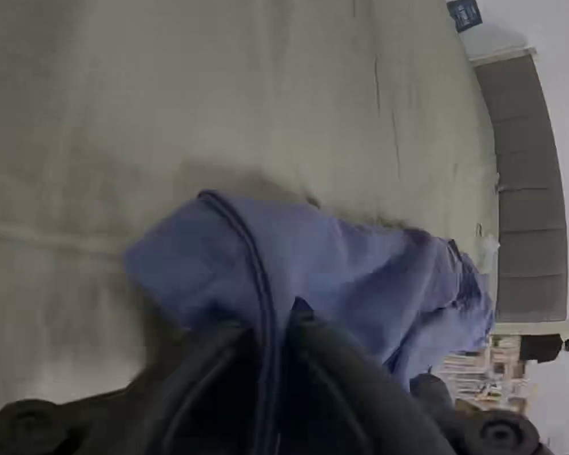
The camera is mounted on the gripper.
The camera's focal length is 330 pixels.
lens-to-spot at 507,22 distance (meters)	0.98
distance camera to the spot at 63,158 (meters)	0.09
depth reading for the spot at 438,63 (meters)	0.53
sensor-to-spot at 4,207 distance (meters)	0.08
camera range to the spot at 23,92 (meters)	0.08
